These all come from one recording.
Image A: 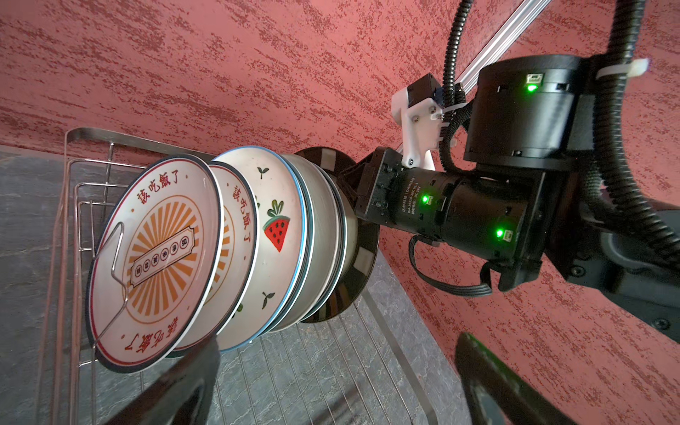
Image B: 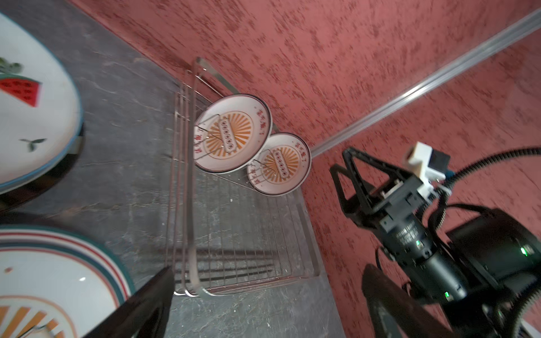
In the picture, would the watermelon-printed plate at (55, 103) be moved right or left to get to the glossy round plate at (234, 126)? Right
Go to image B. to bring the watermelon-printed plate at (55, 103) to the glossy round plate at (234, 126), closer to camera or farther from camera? Farther
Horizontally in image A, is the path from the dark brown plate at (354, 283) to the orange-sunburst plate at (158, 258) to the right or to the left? Left
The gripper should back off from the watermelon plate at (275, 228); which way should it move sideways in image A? Right
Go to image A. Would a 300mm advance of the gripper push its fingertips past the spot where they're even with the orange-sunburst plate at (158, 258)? Yep
